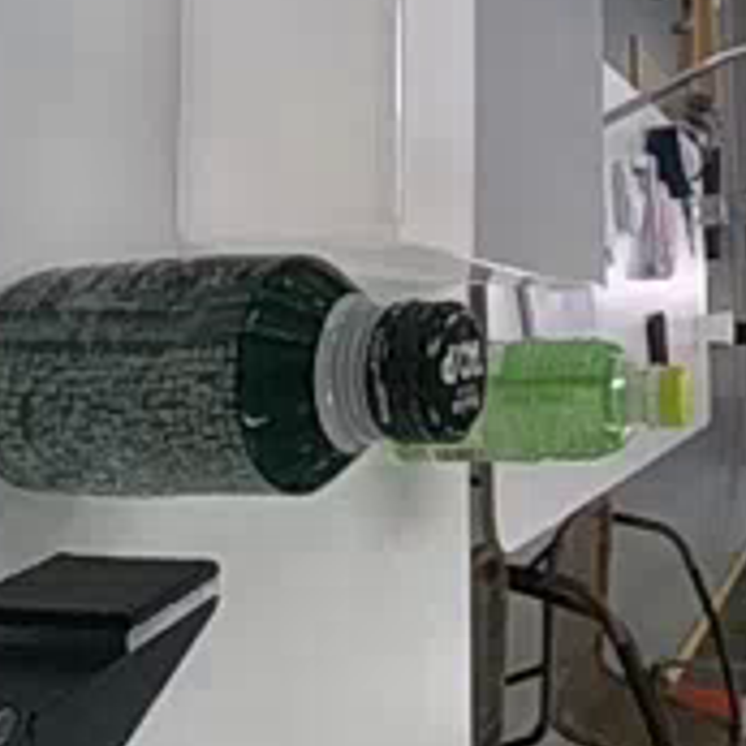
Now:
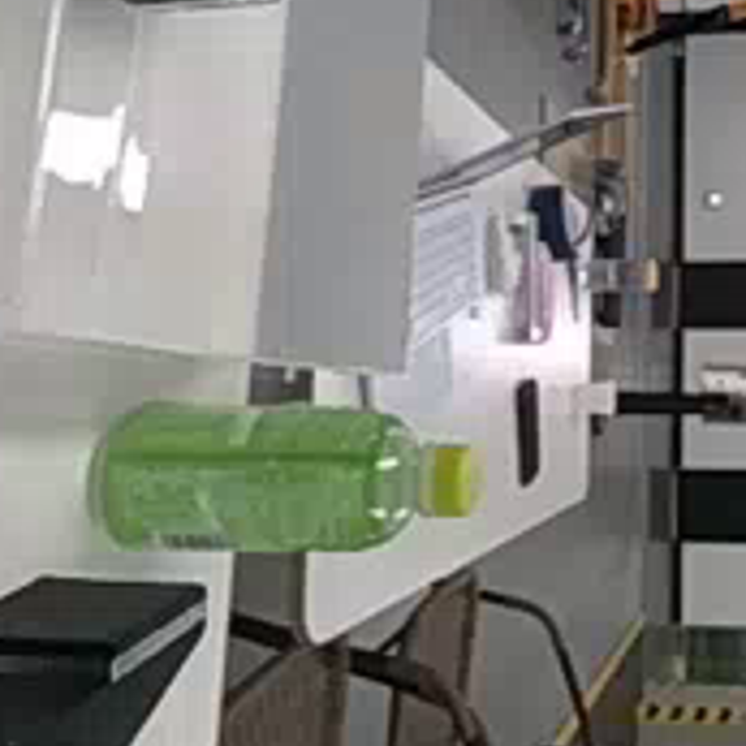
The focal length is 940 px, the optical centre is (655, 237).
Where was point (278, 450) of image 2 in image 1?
[529, 373]
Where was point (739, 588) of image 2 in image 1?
out of view
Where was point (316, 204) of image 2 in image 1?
[518, 160]
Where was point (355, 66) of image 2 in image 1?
[541, 33]
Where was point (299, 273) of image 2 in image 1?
[508, 223]
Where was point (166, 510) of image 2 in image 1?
hidden
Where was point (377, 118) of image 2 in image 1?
[565, 79]
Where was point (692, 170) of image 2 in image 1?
out of view
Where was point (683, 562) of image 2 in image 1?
out of view
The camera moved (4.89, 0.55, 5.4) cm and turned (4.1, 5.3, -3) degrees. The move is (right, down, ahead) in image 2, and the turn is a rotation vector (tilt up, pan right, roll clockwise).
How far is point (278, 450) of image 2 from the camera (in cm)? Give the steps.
Same point in image 1: (529, 373)
Lens distortion: small
With the camera's turn undone = (529, 373) rotated by (-4.1, -5.3, 3) degrees = (428, 436)
Disparity in x = 428 - 278 = 150 px
Pixels from centre = 428 - 655 = -227 px
Depth = (focal length × move right - pixels from centre × move ahead) / disparity = (940 × 4.89 - (-227) × 5.4) / 150 = (4596.6 - (-1225.8)) / 150 = 5822.4 / 150 = 38.8 cm
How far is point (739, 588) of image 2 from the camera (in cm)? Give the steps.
Same point in image 1: out of view, so can't triangulate
Depth by eye ≈ 731.8 cm
